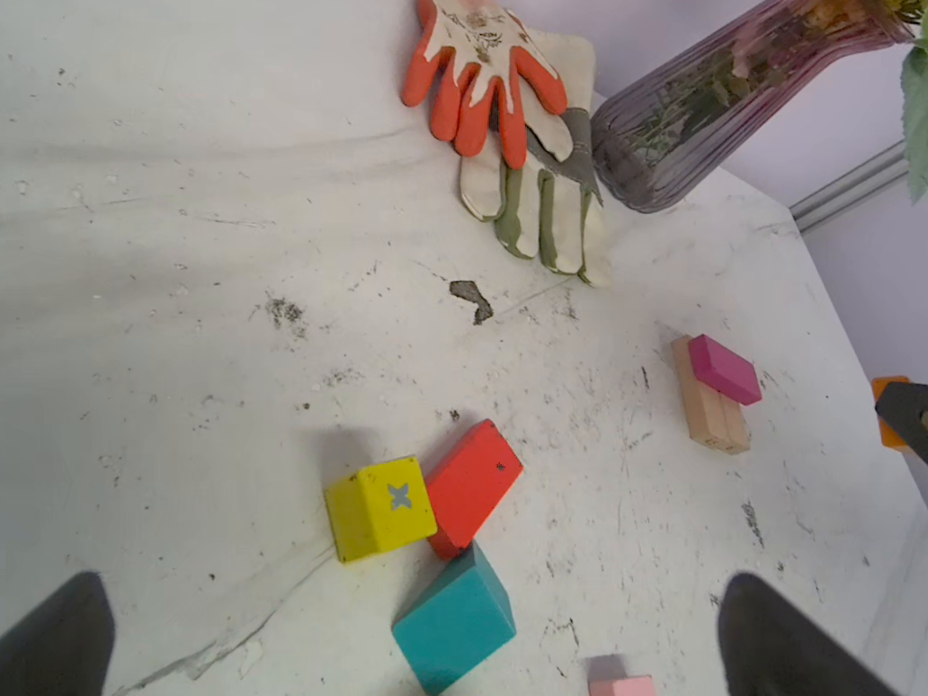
Q: In the image, going from the yellow cube seen at (379, 504) to the teal block seen at (458, 623), is the direction up or down? Answer in JSON.
A: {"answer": "down"}
Q: How must the teal block seen at (458, 623) translate in the camera frame (left/right, up/down, forward/back) to arrive where the red block seen at (476, 473) is? [cm] Roughly is fine. Positive means right and down and forward. Answer in JSON.
A: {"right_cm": 1, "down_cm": -4, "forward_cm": 4}
Q: Is the yellow cube seen at (379, 504) too wide for a 7.4 centimeters grip? Answer in JSON.
A: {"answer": false}
